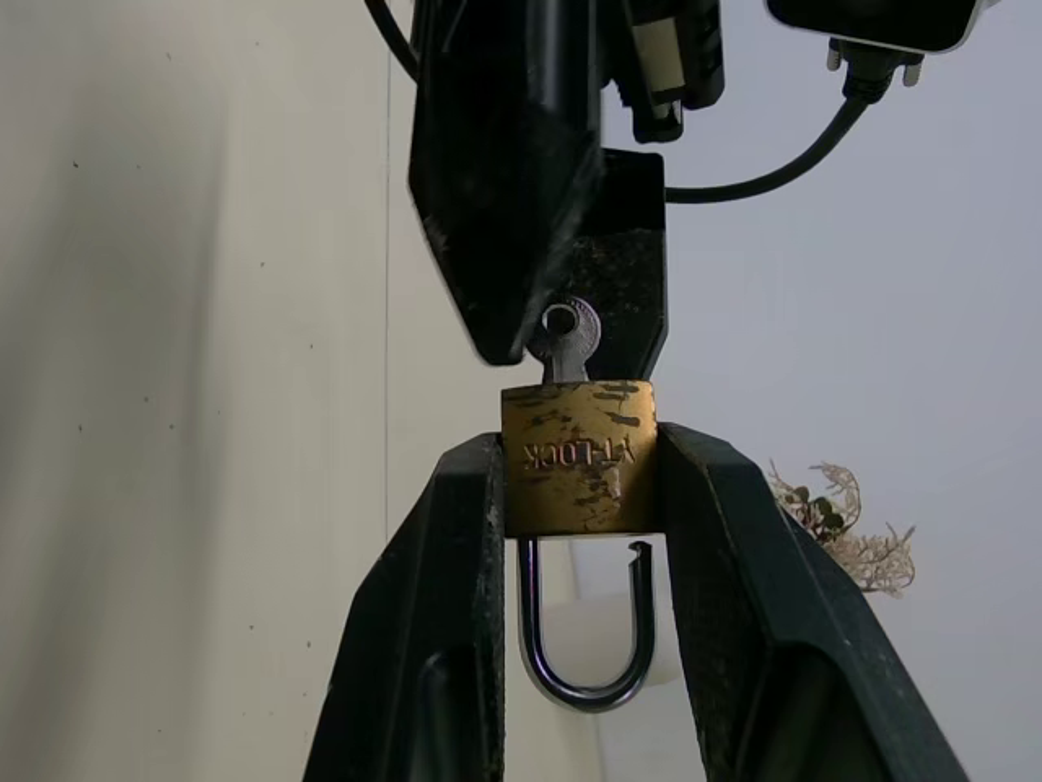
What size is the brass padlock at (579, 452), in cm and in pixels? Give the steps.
True size ≈ 2.3 cm
Endpoints: (577, 381), (582, 533)
Size in pixels = sqrt((582 - 577)^2 + (533 - 381)^2) = 152 px
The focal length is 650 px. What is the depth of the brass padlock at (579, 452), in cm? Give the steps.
Depth = focal length * true size / size in pixels = 650 * 2.3 / 152 = 9.8 cm
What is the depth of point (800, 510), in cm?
66.6
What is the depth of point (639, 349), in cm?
13.4
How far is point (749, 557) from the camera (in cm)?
6.5
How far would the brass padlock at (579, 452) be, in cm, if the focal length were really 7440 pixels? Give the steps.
Depth = focal length * true size / size in pixels = 7440 * 2.3 / 152 = 112.6 cm
